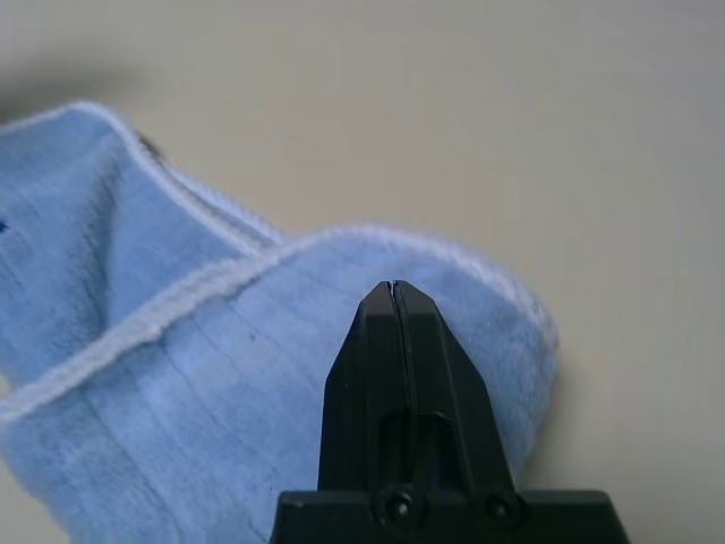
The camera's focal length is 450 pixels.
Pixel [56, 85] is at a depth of 11.3 inches.
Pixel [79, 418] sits 5.6 inches from the camera.
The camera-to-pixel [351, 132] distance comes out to 9.5 inches.
